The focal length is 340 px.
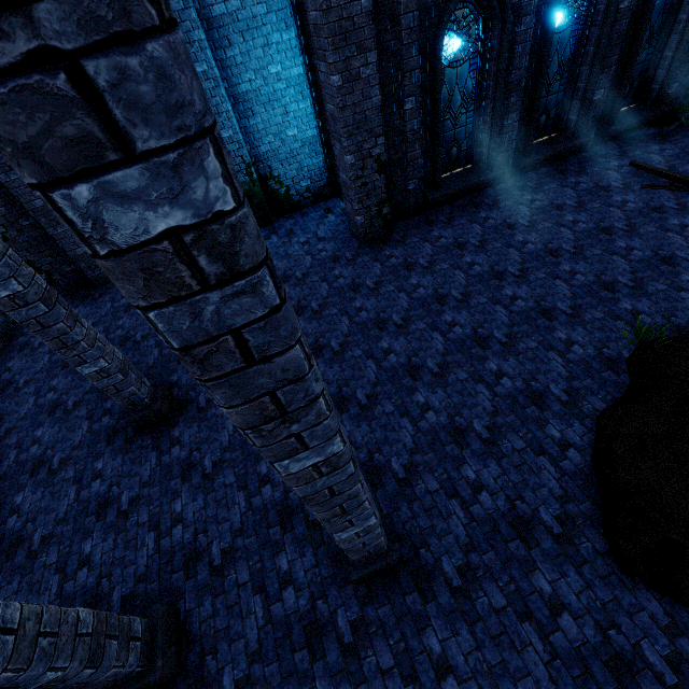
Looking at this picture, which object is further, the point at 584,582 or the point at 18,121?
the point at 584,582

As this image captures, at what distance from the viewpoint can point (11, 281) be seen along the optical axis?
4.46m

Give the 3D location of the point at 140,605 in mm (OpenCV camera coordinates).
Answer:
(-2878, 3682, 4859)

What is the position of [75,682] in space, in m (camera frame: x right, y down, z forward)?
(-2.58, 3.24, 3.30)

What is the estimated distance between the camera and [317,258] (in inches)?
389

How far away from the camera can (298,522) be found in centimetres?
520

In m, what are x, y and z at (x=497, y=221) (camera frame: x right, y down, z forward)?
(4.20, -3.37, 9.43)

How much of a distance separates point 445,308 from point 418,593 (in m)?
5.27

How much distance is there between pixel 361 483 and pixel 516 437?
374 cm

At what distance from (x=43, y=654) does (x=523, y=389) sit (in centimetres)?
667

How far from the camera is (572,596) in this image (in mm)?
4062

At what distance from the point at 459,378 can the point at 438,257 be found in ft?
12.5

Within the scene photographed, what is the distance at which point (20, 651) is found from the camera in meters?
2.76

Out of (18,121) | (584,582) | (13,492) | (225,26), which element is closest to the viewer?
(18,121)

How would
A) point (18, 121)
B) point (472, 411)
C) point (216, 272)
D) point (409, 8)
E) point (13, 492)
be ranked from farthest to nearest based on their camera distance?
point (409, 8)
point (13, 492)
point (472, 411)
point (216, 272)
point (18, 121)

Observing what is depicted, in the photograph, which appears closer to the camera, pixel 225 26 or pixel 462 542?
pixel 462 542

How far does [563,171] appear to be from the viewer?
1052cm

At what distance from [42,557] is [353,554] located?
5397 mm

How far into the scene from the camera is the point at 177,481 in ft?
19.8

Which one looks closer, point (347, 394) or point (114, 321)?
point (347, 394)

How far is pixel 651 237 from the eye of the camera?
7.87m

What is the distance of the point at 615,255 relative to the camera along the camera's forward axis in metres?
7.70

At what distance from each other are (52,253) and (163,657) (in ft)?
36.6
